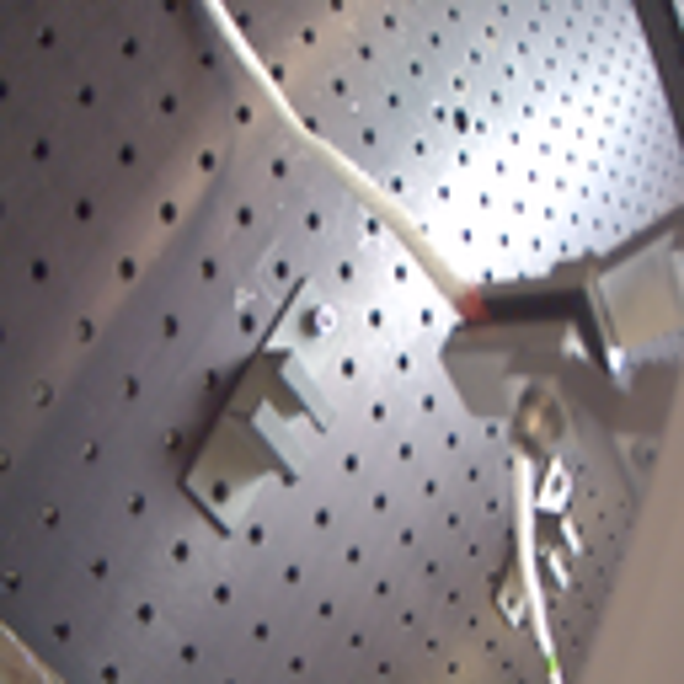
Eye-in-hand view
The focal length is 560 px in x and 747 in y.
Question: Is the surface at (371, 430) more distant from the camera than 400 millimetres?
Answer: No

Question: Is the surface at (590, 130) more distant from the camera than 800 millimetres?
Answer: No

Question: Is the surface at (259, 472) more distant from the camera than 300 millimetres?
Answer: No

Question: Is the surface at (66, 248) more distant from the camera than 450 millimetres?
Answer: No

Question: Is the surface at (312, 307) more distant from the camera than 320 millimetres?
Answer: No

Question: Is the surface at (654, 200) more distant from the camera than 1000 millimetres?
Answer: No

